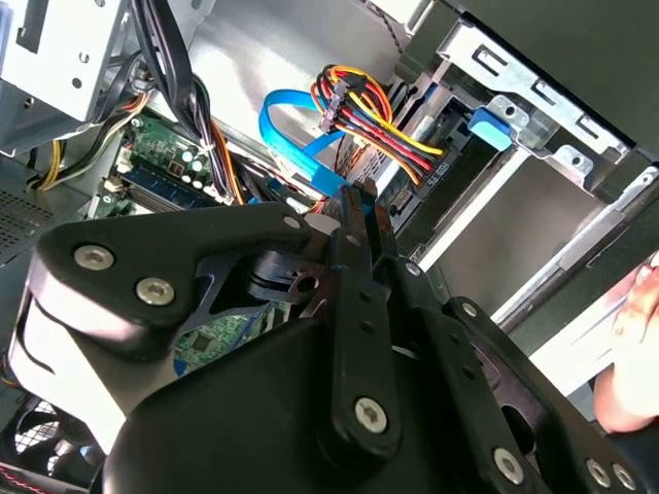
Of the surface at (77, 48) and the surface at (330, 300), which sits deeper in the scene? The surface at (77, 48)
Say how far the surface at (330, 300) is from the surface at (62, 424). 32.8 centimetres
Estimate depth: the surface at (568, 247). 17.1 centimetres
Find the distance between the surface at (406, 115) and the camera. 20.5 centimetres
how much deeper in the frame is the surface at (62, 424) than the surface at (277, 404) 24.4 centimetres
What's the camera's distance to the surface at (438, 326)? 9.9 centimetres
